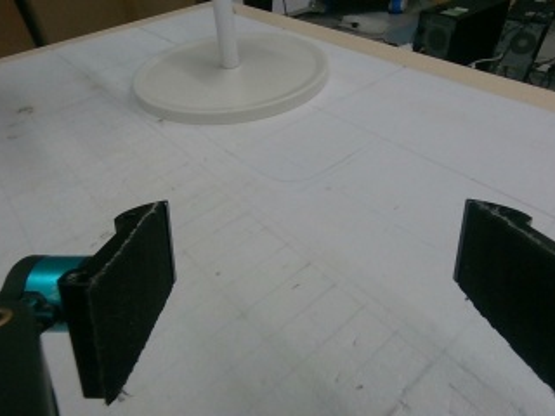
Is it point (x=346, y=59) or point (x=406, y=245) that's closer to the camera?

Point (x=406, y=245)

How much deeper does point (x=255, y=162) sit in the image than point (x=550, y=243)?

21.5 cm

the depth at point (x=526, y=231)?

7.9 cm

How far is point (x=439, y=54) from me, looking through this camera?

145.9 cm

How far does point (x=137, y=59) lie from the point of view of this shot?

46.8 cm

